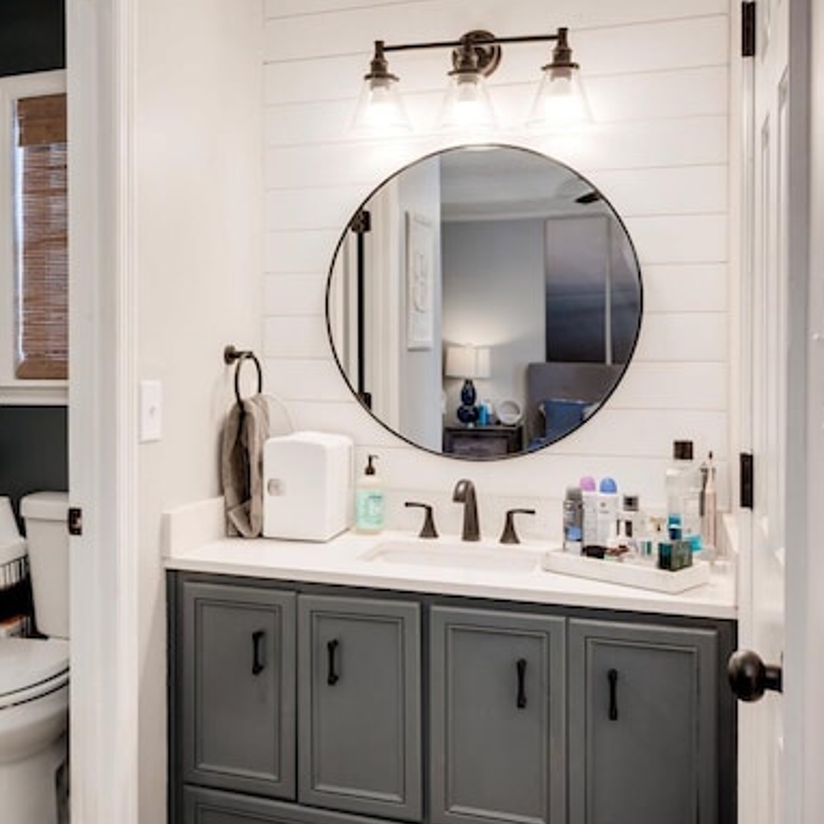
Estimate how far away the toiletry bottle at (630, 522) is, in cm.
242.0
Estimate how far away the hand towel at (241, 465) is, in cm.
270.1
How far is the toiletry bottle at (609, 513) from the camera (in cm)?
240.2
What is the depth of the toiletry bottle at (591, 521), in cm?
241.2
